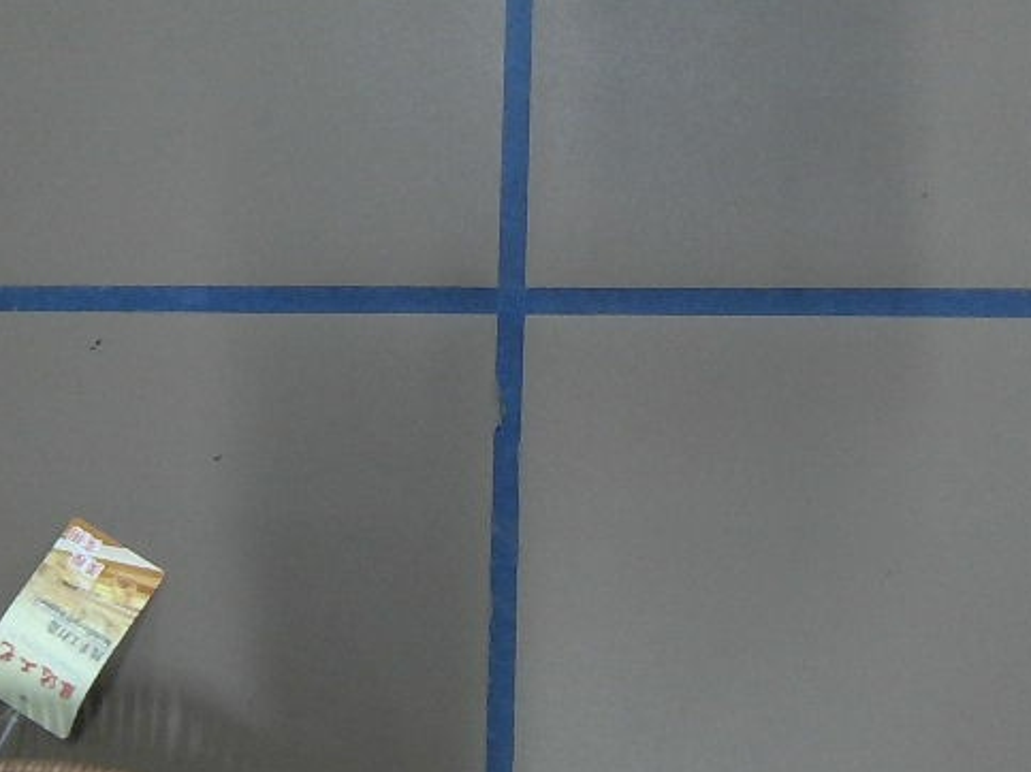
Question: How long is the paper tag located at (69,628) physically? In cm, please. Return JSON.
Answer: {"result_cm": 7.2}

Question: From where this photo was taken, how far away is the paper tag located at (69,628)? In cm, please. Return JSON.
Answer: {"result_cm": 36.4}

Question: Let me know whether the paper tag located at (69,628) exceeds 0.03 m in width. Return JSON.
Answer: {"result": true}

